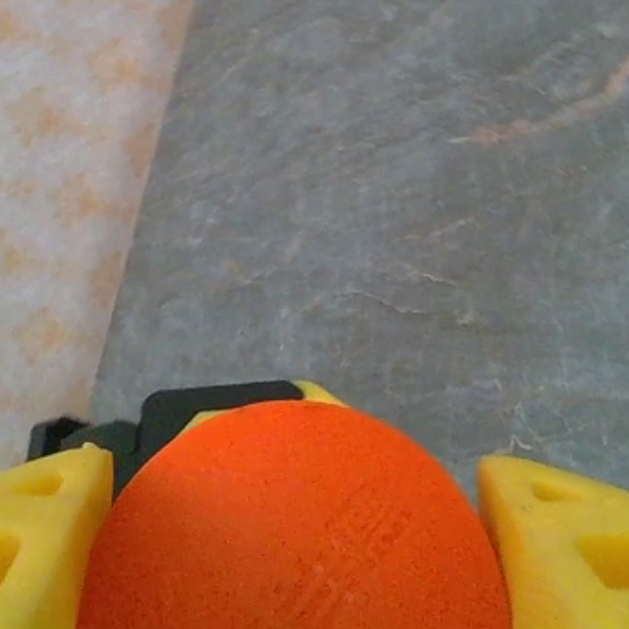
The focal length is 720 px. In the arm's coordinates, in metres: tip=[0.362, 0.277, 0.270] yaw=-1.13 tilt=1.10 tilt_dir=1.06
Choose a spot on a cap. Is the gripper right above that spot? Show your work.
Cap: at (295, 536)
Where the gripper would land: (304, 487)
Gap right in the image ≈ 0.012 m
Gap up in the image ≈ -0.006 m
Image right, in the arm's axes = (cos(yaw), sin(yaw)) = (cos(-1.13), sin(-1.13)) = (0.427, -0.904)
Image up, in the arm's axes = (-sin(yaw), cos(yaw)) = (0.904, 0.427)
Move = gap right × image right + gap up × image up = 0.012 × (0.427, -0.904) + (-0.006) × (0.904, 0.427) = (0.000, -0.013) m
New position = tip + move = (0.362, 0.277) + (0.000, -0.013) = (0.362, 0.264) m
Distance to move = √(0.000² + (-0.013)²) = 0.013 m
Lined up (within 0.02 m)? 0.013 < 0.02, so yes
